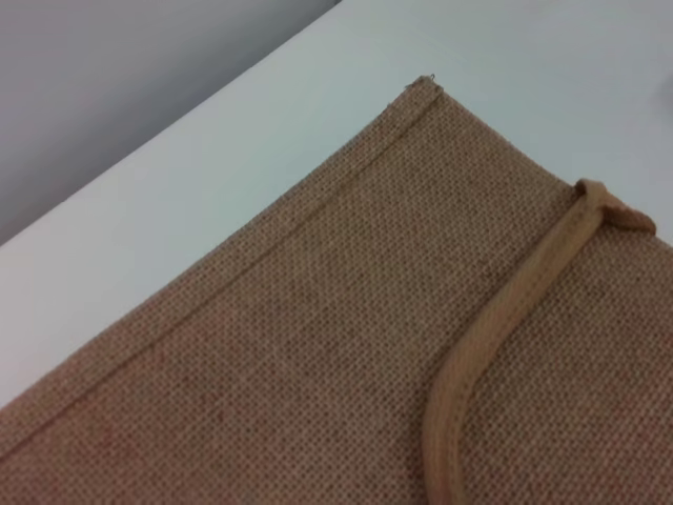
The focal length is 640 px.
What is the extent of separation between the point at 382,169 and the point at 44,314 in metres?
0.157

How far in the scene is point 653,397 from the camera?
0.237 m

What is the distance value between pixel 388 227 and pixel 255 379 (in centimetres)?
8.4

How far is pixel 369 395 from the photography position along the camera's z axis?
0.233 m

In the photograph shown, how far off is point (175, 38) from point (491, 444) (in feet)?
0.865

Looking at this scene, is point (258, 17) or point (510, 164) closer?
point (510, 164)

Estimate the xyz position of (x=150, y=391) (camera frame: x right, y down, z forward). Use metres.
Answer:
(-0.064, 0.049, 0.230)

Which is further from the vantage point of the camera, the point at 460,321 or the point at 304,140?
the point at 304,140

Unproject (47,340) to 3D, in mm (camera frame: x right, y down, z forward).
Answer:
(-117, 35, 268)

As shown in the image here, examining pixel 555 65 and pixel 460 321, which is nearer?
pixel 460 321

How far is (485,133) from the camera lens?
0.939 ft

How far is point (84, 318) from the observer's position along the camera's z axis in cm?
27.3

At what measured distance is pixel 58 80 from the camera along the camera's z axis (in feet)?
1.010

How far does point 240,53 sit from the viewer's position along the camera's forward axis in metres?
0.397

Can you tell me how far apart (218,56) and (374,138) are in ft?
0.480

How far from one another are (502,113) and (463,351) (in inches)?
6.11

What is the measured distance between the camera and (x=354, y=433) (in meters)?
0.226

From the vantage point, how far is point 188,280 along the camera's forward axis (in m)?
0.251

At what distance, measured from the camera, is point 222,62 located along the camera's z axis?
389mm

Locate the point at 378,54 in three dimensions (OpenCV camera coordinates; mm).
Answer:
(28, -117, 376)

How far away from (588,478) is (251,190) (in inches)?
7.49
